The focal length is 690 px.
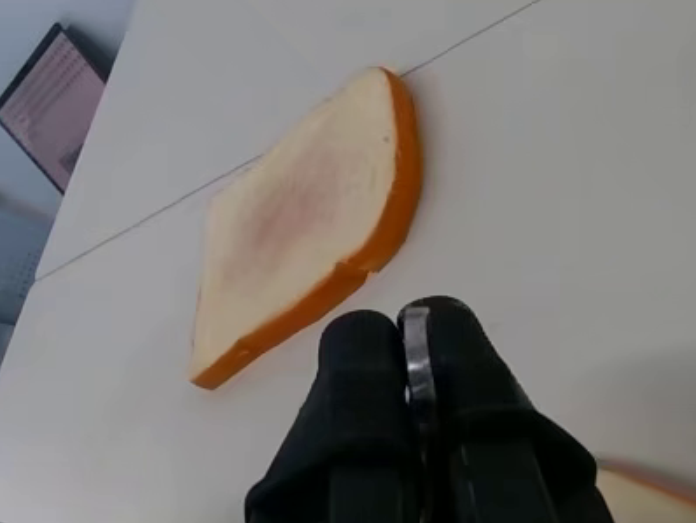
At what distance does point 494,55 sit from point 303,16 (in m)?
0.18

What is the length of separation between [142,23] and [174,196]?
1.190ft

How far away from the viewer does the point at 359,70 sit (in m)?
0.32

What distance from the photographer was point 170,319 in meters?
0.37

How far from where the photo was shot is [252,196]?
322 millimetres

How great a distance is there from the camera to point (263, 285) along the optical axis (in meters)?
0.28

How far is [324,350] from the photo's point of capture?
0.287ft

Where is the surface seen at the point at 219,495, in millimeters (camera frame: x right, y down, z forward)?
(-50, 92, 266)

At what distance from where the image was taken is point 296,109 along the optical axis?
14.10 inches

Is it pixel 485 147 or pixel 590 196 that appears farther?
pixel 485 147

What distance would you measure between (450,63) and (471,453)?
226mm

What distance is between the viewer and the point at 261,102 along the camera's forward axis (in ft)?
1.30

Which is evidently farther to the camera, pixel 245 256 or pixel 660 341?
pixel 245 256

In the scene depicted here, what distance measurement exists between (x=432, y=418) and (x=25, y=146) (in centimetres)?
120.9

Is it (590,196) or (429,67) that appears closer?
(590,196)

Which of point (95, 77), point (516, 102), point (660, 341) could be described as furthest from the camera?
point (95, 77)

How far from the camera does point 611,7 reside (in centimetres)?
21.6

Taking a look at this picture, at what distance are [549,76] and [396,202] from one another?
64 mm

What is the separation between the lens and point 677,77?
18.8 centimetres

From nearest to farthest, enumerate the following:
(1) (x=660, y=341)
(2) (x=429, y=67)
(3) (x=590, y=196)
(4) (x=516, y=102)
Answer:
(1) (x=660, y=341)
(3) (x=590, y=196)
(4) (x=516, y=102)
(2) (x=429, y=67)

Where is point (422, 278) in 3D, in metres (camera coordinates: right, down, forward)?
(0.024, 0.006, 0.230)

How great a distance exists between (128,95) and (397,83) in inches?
17.21

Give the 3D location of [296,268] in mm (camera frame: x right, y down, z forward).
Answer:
(-20, 3, 268)
